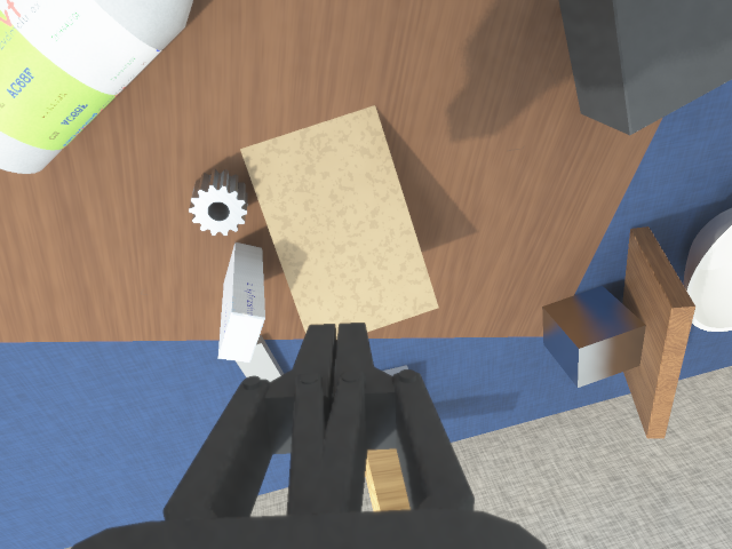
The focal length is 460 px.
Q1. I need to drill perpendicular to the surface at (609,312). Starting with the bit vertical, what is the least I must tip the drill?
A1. 90°

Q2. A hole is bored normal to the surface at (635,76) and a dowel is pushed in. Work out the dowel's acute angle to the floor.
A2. 90°

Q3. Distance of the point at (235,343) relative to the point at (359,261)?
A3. 8 centimetres

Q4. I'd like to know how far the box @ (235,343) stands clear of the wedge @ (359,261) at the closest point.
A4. 1 centimetre

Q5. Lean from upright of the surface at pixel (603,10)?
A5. 0°

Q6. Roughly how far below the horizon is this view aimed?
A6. 54°

